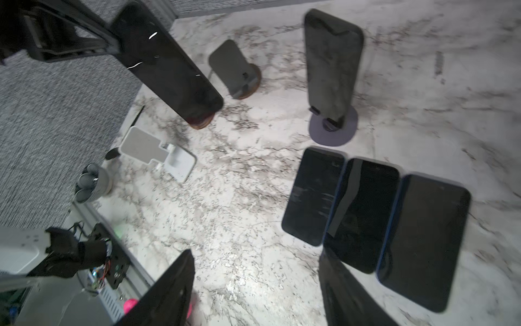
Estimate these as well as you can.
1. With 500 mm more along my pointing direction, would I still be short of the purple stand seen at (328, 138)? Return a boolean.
false
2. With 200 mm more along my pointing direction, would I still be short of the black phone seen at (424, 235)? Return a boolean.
false
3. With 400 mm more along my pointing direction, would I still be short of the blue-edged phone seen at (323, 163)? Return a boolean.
false
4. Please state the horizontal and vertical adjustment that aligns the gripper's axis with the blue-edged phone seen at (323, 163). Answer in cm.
12 cm right, then 6 cm down
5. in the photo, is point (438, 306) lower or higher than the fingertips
lower
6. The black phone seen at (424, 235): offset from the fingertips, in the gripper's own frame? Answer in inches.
9 in right, then 4 in down, then 4 in forward
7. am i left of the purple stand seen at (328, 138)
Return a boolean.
true
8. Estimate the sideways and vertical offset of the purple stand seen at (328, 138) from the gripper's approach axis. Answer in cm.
14 cm right, then 3 cm down
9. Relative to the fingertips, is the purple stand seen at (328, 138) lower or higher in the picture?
higher
